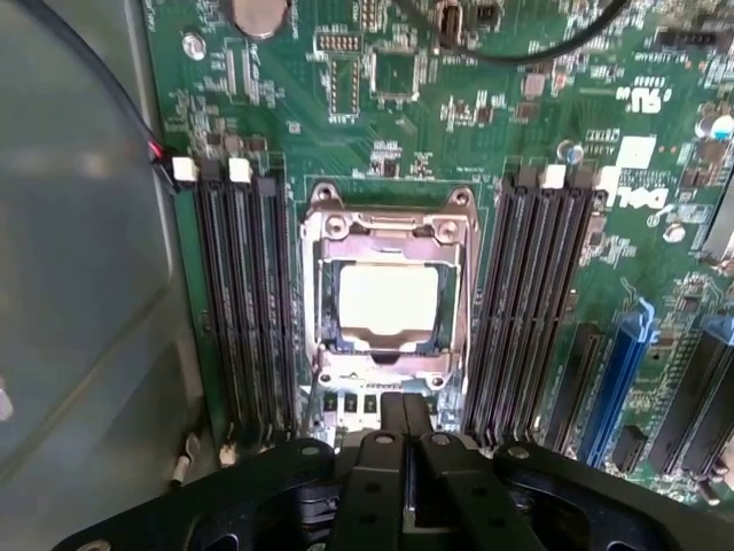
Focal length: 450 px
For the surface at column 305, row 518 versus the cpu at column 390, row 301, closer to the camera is the surface at column 305, row 518.
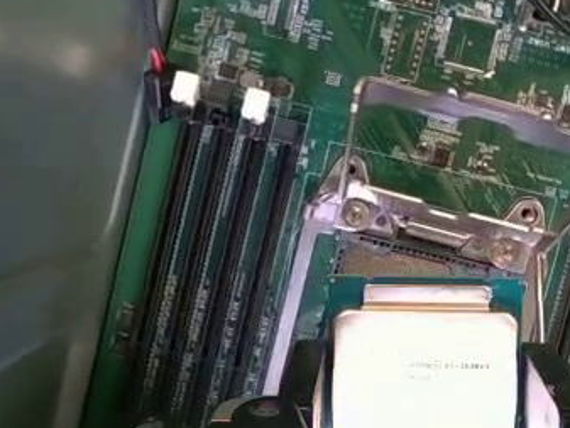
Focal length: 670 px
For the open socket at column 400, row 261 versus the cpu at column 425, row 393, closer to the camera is the cpu.
